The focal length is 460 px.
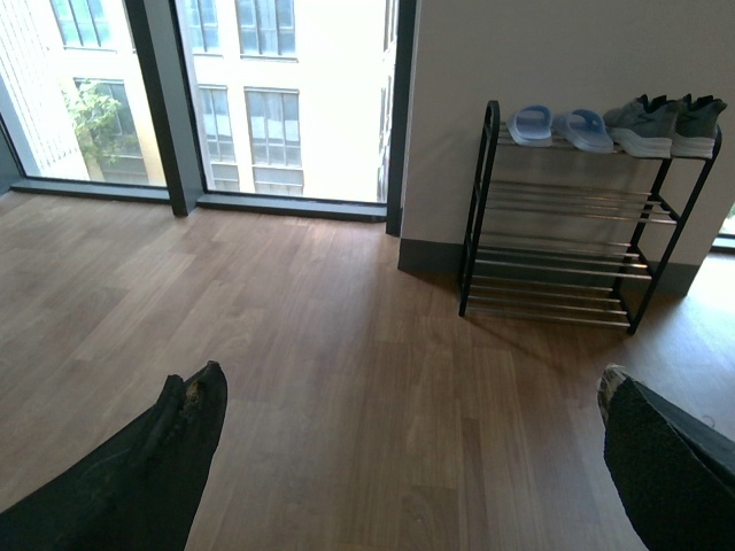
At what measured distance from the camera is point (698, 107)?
97.2cm

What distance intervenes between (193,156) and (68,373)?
1.05 m

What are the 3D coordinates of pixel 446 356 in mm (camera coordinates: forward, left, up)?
(1104, -190, -179)

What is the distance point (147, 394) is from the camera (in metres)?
0.99

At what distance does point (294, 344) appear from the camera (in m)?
1.14

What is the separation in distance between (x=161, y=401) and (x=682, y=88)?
1361mm

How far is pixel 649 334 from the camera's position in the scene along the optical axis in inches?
46.72

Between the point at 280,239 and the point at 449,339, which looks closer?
the point at 449,339

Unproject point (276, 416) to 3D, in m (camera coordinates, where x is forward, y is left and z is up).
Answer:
(0.953, 0.189, -0.279)

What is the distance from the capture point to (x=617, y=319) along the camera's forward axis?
1237mm

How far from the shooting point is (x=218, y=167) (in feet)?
6.51

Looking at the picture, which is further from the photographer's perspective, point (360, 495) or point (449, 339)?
point (449, 339)

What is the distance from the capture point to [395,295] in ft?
4.34

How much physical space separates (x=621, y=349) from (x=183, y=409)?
49.27 inches

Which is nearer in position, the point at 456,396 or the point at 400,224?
the point at 456,396

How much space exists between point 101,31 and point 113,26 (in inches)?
2.11

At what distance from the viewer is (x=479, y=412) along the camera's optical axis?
3.169ft

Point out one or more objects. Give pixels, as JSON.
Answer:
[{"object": "dark window post", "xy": [155, 105]}]
